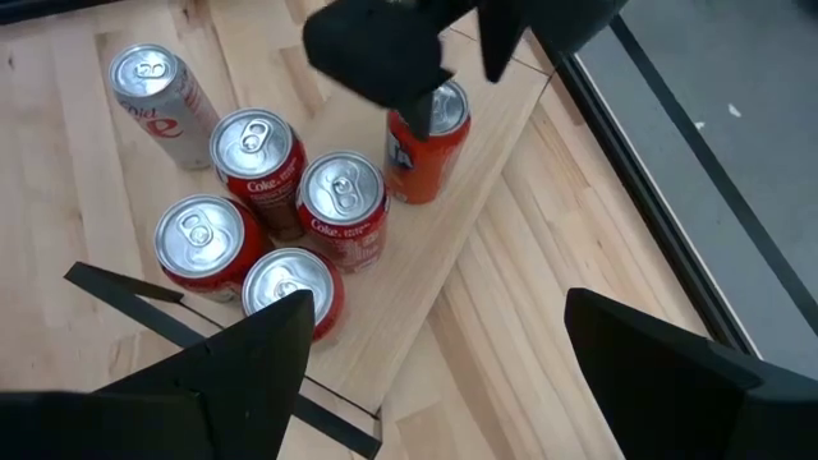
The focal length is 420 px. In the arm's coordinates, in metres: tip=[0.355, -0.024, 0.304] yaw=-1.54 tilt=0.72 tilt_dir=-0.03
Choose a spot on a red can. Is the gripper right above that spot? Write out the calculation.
Red can: pixel (341, 191)
Going straight down, the gripper lands at: (401, 363)
Gap right in the picture ≈ -0.047 m
Gap up in the picture ≈ 0.103 m
Picture right, in the arm's axes = (cos(yaw), sin(yaw)) = (cos(-1.54), sin(-1.54)) = (0.031, -1.000)
Picture up, in the arm's axes = (-sin(yaw), cos(yaw)) = (1.000, 0.031)
Move = gap right · picture right + gap up · picture up = -0.047 · (0.031, -1.000) + 0.103 · (1.000, 0.031) = (0.102, 0.050) m
Target = tip + move = (0.355, -0.024) + (0.102, 0.050) = (0.457, 0.026) m
Length of the move = √(0.102² + 0.050²) = 0.114 m
Lined up (within 0.02 m)? 0.114 ≥ 0.02, so no
